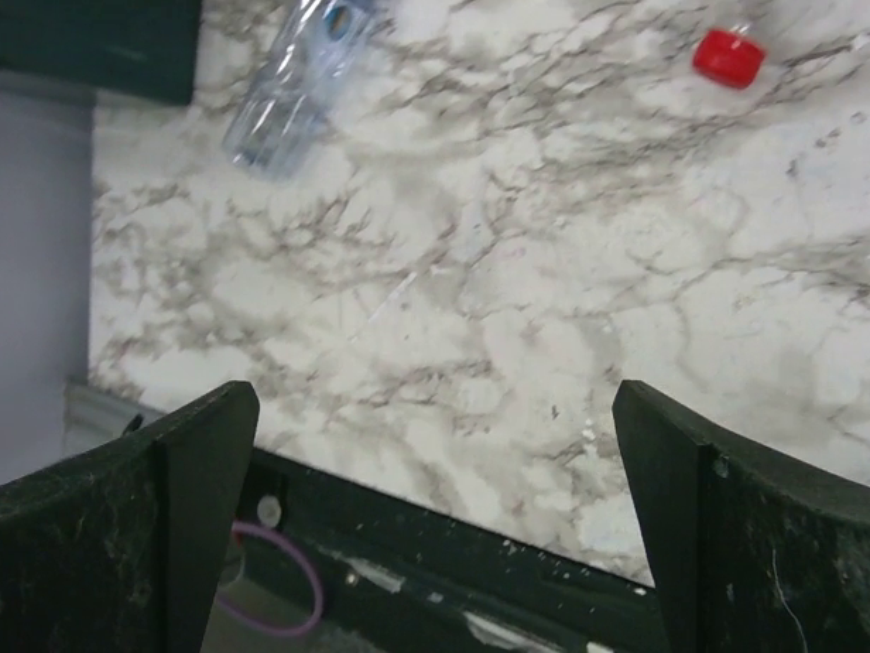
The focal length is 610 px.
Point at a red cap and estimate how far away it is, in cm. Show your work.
Pixel: (726, 60)
Endpoints: (699, 44), (758, 73)
Size in pixels = sqrt((758 - 699)**2 + (73 - 44)**2) = 66 px
Physical size ~ 3.1 cm
Distance from the camera = focal length * physical size / size in pixels = 610 * 3.1 / 66 = 28.7 cm
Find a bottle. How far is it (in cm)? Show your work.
Pixel: (328, 24)
Endpoints: (270, 49), (339, 84)
Size in pixels = sqrt((339 - 270)**2 + (84 - 49)**2) = 77 px
Physical size ~ 6.1 cm
Distance from the camera = focal length * physical size / size in pixels = 610 * 6.1 / 77 = 48.3 cm
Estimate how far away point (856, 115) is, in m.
0.301
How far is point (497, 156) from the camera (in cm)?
41.0
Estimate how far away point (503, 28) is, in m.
0.403
